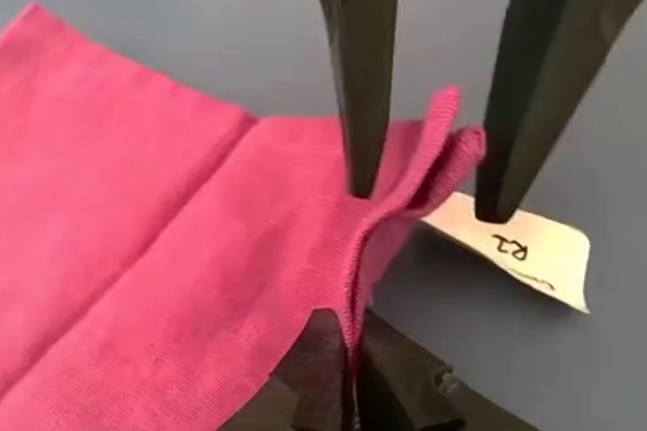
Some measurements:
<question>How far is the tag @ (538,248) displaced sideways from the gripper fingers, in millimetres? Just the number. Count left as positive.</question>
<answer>-54</answer>
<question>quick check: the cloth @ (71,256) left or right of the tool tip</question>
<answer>left</answer>
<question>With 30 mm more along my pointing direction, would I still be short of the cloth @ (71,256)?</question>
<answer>Yes.</answer>
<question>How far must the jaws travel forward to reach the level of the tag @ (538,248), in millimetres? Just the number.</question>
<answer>31</answer>
